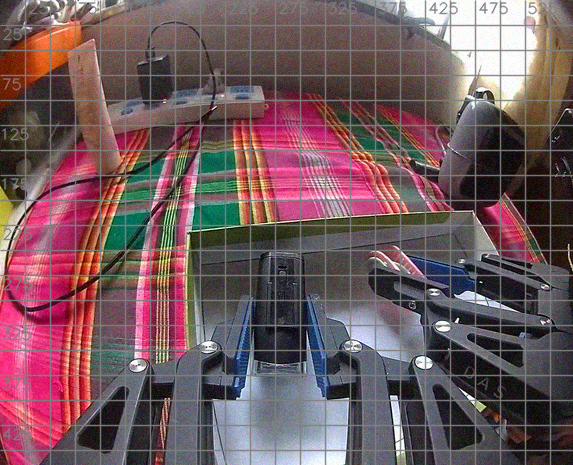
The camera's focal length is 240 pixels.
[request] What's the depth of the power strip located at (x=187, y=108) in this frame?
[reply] 0.251 meters
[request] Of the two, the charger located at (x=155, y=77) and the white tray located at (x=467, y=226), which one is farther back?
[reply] the charger
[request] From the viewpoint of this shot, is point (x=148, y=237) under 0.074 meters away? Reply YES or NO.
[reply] NO
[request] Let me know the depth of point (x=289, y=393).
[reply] 0.106 meters
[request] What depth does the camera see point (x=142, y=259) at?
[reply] 0.144 meters
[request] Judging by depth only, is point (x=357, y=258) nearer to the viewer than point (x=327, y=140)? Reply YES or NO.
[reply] YES
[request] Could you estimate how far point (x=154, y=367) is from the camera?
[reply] 0.065 meters
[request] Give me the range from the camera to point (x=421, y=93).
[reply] 0.444 meters
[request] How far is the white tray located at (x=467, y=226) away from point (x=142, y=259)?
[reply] 0.279 meters
